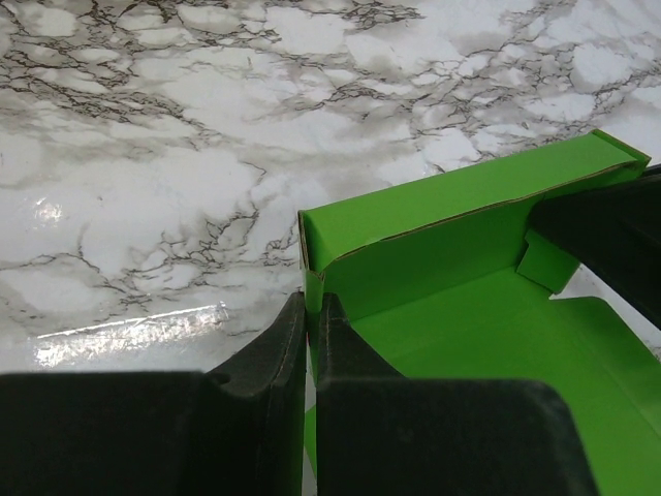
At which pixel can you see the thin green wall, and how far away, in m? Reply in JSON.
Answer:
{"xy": [313, 295], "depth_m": 0.126}

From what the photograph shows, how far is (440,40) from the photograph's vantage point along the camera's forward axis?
31.7cm

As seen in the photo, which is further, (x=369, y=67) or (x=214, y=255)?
(x=369, y=67)

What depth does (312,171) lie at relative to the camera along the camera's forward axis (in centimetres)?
25.6

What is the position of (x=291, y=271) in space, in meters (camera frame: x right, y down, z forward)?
(-0.024, 0.011, 0.234)

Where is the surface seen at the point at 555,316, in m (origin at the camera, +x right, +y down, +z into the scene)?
(0.106, 0.031, 0.193)

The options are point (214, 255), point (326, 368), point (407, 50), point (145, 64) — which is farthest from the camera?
point (407, 50)

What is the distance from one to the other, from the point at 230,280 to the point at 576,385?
17.6 cm

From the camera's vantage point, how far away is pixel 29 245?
20.4 centimetres

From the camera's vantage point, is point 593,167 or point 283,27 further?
point 283,27

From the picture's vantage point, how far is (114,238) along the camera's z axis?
0.707 ft

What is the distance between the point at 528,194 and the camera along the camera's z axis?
0.447 feet

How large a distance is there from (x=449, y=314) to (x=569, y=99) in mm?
255

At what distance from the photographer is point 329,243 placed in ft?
0.384

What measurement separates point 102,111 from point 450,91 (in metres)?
0.238

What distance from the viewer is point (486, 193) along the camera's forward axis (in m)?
0.136

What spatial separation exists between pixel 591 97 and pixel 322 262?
0.344 m

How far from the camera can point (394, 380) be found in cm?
3.4
